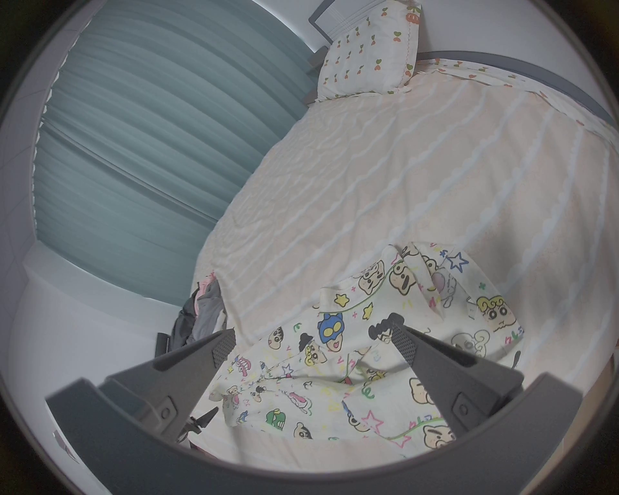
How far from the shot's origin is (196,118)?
0.914 metres

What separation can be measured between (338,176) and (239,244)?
0.500m

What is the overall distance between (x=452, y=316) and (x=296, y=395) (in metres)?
0.252

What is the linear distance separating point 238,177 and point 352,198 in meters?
1.354

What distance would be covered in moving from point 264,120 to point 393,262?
1.467 metres

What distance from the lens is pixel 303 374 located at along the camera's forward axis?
0.749 ft

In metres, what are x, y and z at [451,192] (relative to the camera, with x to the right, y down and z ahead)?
(0.205, -0.080, 0.188)

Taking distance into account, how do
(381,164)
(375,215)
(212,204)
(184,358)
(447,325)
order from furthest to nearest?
(212,204) > (381,164) > (375,215) > (447,325) > (184,358)

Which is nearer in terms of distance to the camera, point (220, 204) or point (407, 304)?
point (407, 304)

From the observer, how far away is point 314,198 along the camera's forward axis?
1.372ft

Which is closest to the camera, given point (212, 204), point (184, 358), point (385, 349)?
point (184, 358)

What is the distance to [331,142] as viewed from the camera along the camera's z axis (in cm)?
47.9

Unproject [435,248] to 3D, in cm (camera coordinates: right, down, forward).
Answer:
(16.1, 0.1, 18.0)

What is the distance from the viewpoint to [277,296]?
0.363 metres

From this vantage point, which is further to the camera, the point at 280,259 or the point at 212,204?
the point at 212,204

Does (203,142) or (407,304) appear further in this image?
(203,142)

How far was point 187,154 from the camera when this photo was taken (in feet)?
3.469

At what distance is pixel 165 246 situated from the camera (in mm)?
1447

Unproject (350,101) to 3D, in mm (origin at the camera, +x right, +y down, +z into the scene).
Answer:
(167, -592, 526)

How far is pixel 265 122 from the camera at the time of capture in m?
1.129

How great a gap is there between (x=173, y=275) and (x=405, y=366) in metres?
2.363

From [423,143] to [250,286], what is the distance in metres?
0.541

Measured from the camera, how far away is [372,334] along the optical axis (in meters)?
0.172
